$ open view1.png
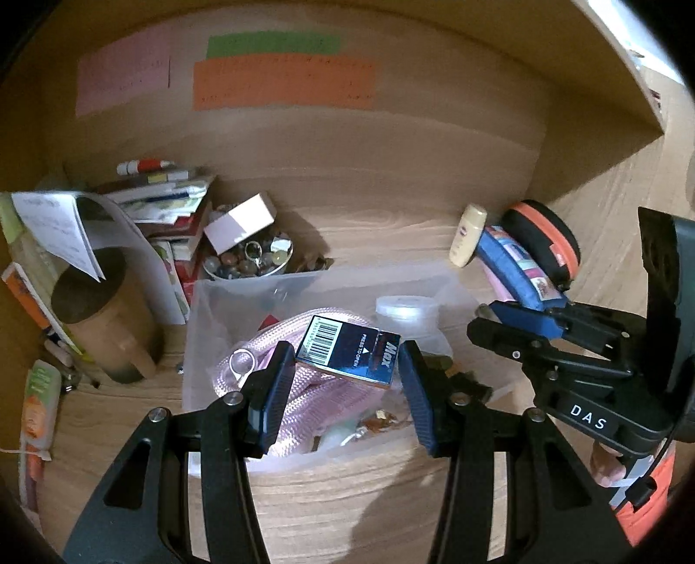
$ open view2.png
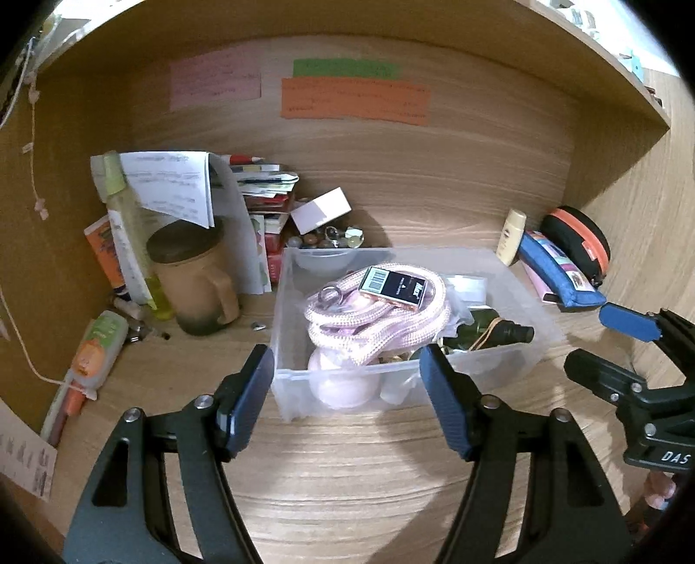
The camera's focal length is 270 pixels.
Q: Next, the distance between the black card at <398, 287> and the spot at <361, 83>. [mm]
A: 287 millimeters
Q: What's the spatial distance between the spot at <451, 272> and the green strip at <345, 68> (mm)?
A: 309 millimeters
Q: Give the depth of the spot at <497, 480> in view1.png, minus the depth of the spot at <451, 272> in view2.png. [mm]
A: -157 millimeters
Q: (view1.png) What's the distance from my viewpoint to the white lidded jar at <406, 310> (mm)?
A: 236 millimeters
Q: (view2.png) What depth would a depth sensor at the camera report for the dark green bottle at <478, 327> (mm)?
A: 205 millimeters
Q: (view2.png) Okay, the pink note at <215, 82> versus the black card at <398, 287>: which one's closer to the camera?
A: the black card
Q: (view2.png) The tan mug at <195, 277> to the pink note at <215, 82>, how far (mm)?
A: 282 millimeters
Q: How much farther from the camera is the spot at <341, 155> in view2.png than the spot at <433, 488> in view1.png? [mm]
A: 185 millimeters
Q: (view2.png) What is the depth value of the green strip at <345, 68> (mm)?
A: 275 millimeters
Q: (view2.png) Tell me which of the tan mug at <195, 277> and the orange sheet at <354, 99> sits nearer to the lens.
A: the tan mug
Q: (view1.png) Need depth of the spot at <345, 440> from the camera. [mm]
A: 174 millimeters
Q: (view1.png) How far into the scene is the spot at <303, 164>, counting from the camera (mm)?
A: 297 millimeters
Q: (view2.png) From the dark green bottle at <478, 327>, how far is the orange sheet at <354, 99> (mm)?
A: 319 millimeters
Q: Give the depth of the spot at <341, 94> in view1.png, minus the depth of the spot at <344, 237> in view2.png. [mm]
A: -108 millimeters
